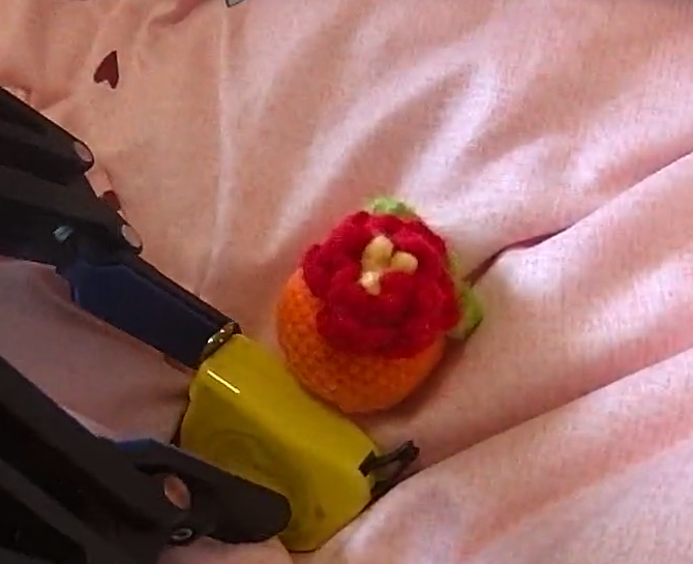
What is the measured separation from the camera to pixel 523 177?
0.639 feet

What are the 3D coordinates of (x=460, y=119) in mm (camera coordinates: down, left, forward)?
(-45, -31, 208)

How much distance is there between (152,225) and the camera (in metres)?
0.24

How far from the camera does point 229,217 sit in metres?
0.23

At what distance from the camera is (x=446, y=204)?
20.2 cm

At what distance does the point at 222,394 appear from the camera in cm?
17.3

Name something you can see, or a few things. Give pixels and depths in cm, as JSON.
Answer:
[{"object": "red flower", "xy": [363, 354], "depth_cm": 16.9}, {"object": "yellow tape measure", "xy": [271, 447], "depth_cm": 17.1}]

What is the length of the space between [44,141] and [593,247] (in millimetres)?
128

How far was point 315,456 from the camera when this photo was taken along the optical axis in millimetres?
170

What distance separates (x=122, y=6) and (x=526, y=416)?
0.21 m

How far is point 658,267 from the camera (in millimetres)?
172

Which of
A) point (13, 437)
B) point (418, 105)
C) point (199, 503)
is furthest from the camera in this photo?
point (418, 105)

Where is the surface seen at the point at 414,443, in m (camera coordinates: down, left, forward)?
(0.038, -0.016, 0.180)

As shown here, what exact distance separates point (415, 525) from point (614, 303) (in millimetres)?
68

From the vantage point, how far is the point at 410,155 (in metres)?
0.21

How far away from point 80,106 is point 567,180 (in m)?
0.17

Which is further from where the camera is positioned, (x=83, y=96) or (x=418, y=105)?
(x=83, y=96)

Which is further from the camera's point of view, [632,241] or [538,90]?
[538,90]
